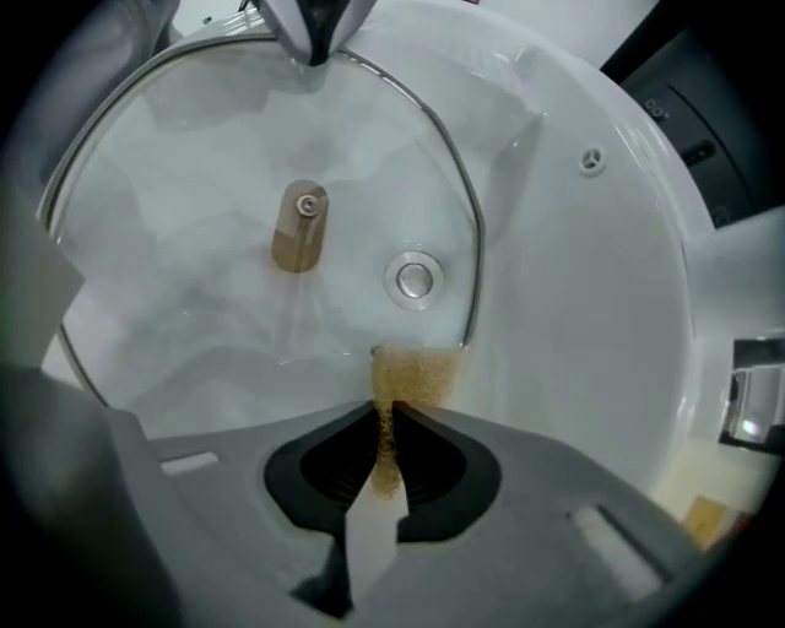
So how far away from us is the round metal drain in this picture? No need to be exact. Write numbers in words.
One hundred seventy-seven millimetres.
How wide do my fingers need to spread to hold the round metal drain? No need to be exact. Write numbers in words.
Fifty-eight millimetres.
